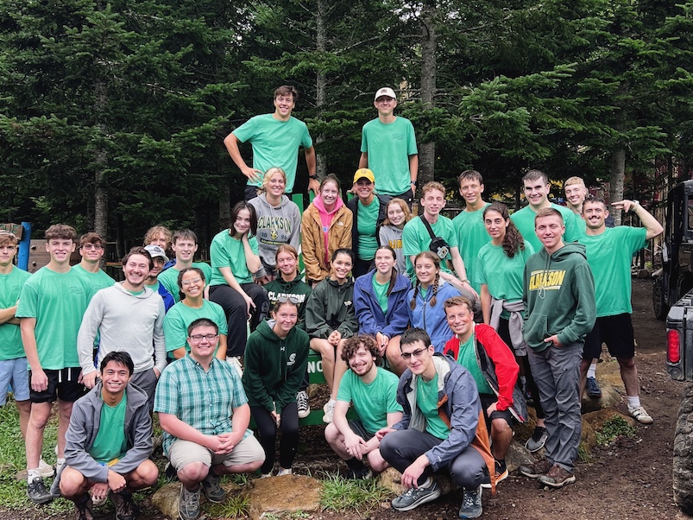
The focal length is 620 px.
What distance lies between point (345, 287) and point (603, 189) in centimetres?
1186

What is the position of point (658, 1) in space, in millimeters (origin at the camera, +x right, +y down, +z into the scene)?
(5939, -4927, 11816)

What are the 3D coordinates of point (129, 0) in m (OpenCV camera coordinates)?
(-3.65, -4.35, 10.41)

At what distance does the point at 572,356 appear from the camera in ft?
15.1

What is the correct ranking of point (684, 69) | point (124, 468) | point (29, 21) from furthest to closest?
point (684, 69), point (29, 21), point (124, 468)

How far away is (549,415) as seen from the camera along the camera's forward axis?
4768mm

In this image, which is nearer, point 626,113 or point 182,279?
point 182,279

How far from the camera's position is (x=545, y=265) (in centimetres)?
467

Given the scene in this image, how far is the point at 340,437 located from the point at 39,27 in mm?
8328

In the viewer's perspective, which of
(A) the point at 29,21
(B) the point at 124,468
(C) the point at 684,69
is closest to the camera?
(B) the point at 124,468

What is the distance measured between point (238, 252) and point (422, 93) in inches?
228

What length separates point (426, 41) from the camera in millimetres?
10530

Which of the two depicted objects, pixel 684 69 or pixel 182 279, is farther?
pixel 684 69

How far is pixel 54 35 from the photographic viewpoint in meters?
9.91

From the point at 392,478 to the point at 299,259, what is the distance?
3.51 meters

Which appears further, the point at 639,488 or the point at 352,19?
the point at 352,19

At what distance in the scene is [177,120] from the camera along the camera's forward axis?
11.1m

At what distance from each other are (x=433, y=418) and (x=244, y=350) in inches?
77.8

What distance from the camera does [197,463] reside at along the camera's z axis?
14.2 feet

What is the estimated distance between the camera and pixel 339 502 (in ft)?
15.0

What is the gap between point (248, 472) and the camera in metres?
5.05

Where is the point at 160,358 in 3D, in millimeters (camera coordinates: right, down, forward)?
(-1499, 791, 5009)

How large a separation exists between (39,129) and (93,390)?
5871mm
